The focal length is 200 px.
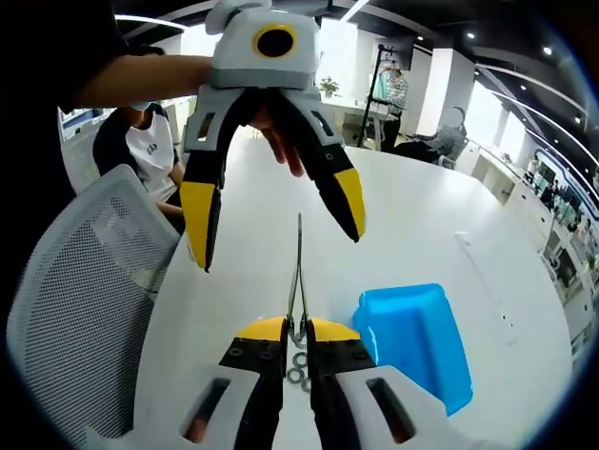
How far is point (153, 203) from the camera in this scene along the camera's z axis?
9.92 inches

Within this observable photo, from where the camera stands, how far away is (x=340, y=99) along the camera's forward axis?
2.282 m

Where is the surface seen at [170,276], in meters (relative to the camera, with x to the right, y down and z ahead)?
(-0.183, 0.073, 0.238)

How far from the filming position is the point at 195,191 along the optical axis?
104 millimetres

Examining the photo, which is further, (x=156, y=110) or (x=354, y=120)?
(x=354, y=120)

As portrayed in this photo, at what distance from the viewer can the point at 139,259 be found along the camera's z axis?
22.2 centimetres

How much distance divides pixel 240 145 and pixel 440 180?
2.370 ft

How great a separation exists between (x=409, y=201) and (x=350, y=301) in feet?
1.084

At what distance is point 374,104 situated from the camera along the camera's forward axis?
172.6 centimetres

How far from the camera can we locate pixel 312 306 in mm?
235

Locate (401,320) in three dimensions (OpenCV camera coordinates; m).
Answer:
(0.134, 0.126, 0.219)

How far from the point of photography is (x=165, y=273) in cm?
26.3

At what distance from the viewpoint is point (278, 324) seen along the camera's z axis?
0.097 meters

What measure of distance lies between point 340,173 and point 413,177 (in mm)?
565

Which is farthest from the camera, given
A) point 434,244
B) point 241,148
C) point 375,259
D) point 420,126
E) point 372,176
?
point 420,126

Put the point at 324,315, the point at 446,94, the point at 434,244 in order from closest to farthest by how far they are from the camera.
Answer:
the point at 324,315 < the point at 434,244 < the point at 446,94

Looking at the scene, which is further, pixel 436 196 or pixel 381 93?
pixel 381 93

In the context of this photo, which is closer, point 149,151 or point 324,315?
point 324,315

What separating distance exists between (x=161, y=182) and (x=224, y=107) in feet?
2.481

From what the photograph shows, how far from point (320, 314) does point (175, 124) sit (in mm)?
3382

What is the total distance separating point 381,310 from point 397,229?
195mm

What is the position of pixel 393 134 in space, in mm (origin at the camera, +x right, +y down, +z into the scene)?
(1172, -1126, 2137)

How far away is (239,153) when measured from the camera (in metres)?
0.564
